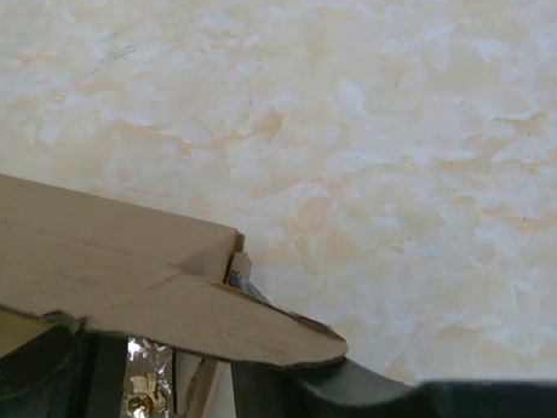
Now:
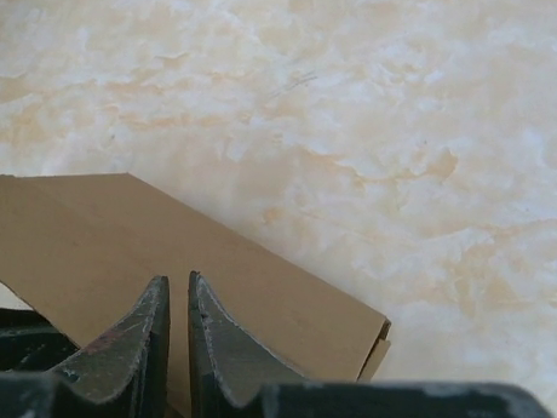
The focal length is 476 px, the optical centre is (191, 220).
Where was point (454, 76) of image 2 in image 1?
[272, 38]
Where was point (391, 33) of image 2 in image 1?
[208, 3]
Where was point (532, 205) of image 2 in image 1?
[360, 152]
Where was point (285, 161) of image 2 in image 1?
[105, 137]
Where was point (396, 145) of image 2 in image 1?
[221, 109]
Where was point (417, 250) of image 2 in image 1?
[252, 212]
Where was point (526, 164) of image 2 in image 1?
[349, 113]
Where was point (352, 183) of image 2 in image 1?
[179, 151]
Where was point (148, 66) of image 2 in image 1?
out of view
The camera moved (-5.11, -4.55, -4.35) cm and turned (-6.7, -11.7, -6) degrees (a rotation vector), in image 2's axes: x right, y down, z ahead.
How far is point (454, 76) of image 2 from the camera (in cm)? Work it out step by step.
Same point in image 1: (272, 38)
Lens distortion: small
Without the rotation = (272, 38) rotated by (6.7, 11.7, 6) degrees = (409, -27)
Parallax in y = -27 - 76 = -103 px
Pixels from centre = -27 - 220 = -247 px
Depth = (focal length * move down - pixels from centre * move ahead) / parallax = (476 * (-4.55) - (-247) * (-4.35)) / (-103) = (-2165.8 - 1074.45) / (-103) = -3240.25 / (-103) = 31.5 cm
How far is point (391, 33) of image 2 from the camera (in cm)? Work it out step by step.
Same point in image 1: (208, 3)
Lens distortion: small
Without the rotation = (208, 3) rotated by (6.7, 11.7, 6) degrees = (340, -69)
Parallax in y = -69 - 33 = -102 px
Pixels from centre = -69 - 220 = -289 px
Depth = (focal length * move down - pixels from centre * move ahead) / parallax = (476 * (-4.55) - (-289) * (-4.35)) / (-102) = (-2165.8 - 1257.15) / (-102) = -3422.95 / (-102) = 33.6 cm
